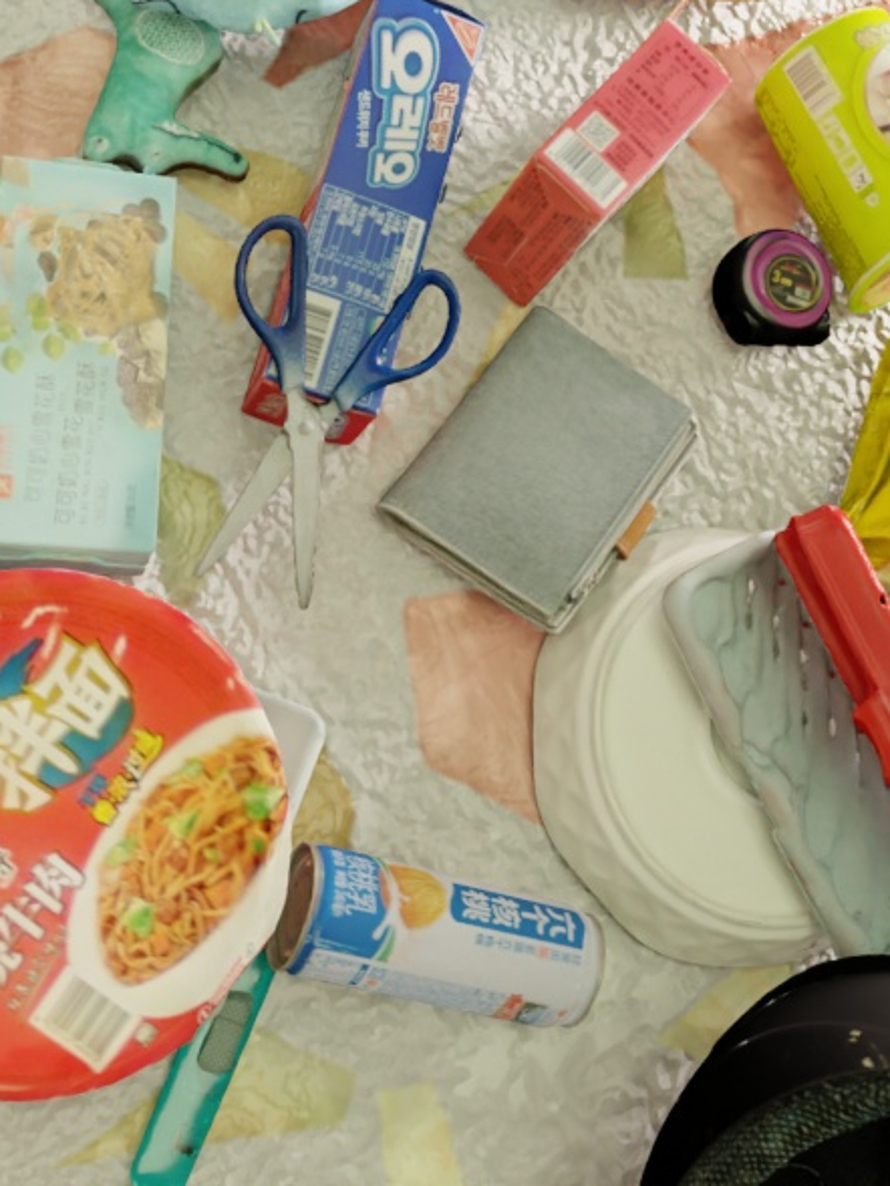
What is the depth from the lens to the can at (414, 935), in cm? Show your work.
Edge pixels: (284, 905), (601, 971)
True span across the view ~ 13.5 cm
Span in the image = sqrt((601 - 284)**2 + (971 - 905)**2) = 324 px
Focal length ~ 1850 px
Distance = focal length * true span / span in the image = 1850 * 13.5 / 324 = 77.1 cm
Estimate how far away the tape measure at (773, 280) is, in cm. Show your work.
Edge pixels: (710, 289), (836, 288)
True span across the view ~ 6.2 cm
Span in the image = sqrt((836 - 710)**2 + (289 - 288)**2) = 126 px
Distance = focal length * true span / span in the image = 1850 * 6.2 / 126 = 91.0 cm
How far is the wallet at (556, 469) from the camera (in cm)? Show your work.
Edge pixels: (621, 359), (459, 575)
True span across the view ~ 12.5 cm
Span in the image = sqrt((621 - 459)**2 + (575 - 359)**2) = 270 px
Distance = focal length * true span / span in the image = 1850 * 12.5 / 270 = 85.6 cm
